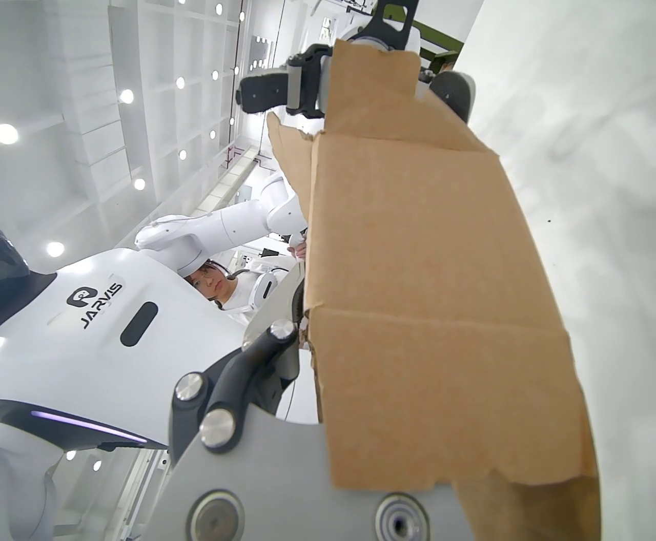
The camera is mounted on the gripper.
How far is pixel (174,165) from me, looking through this camera? -> 526.5 centimetres
Determine the distance from pixel (535,190) to pixel (240,411). -> 36.1 centimetres
How far is pixel (306,83) to pixel (118,171)? -> 544.1 centimetres
